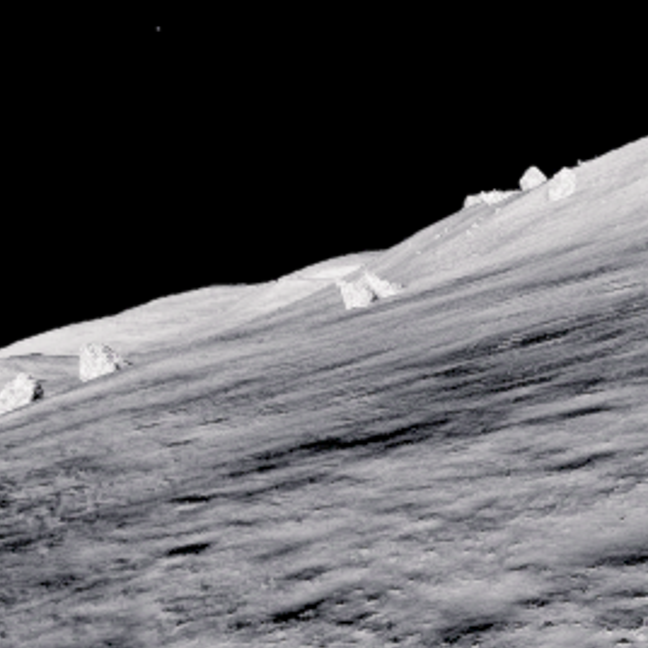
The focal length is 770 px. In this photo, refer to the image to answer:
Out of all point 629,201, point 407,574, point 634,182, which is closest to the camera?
point 407,574

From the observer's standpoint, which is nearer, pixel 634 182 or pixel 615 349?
pixel 615 349

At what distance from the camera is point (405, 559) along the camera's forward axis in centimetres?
841

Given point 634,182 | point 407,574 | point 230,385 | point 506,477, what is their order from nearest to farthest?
1. point 407,574
2. point 506,477
3. point 230,385
4. point 634,182

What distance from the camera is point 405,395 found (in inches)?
786

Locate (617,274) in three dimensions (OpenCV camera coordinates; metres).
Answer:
(14.03, -2.28, 35.70)

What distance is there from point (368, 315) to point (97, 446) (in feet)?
111

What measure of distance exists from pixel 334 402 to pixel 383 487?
10858mm

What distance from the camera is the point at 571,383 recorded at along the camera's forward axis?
15084 mm

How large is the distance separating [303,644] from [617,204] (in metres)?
72.9

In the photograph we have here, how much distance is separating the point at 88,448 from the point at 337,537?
21.3m

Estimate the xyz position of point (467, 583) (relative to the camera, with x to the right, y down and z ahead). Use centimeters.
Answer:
(140, 252, 726)

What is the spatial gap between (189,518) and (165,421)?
17.9 meters

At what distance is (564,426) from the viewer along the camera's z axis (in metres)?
11.9

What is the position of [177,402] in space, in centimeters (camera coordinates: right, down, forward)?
(-693, 393, 3824)

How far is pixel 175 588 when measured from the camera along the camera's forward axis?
9.90 metres

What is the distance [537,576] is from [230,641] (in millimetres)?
3109

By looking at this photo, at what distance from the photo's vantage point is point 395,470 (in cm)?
1252

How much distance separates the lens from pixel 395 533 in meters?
9.40

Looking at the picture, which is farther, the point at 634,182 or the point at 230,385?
the point at 634,182

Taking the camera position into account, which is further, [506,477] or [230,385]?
[230,385]

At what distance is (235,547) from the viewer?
10.9 meters

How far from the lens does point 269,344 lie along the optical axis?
58.9m
